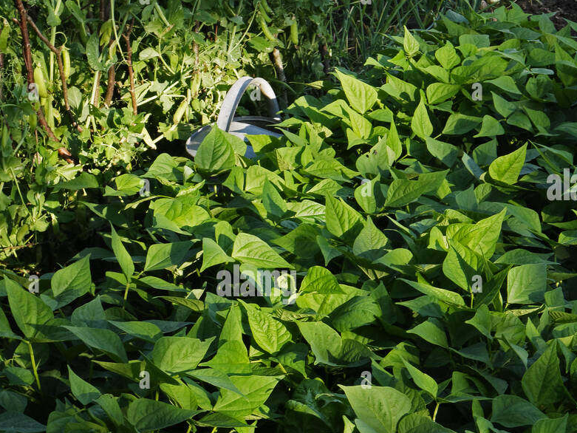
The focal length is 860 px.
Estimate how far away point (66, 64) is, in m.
2.947
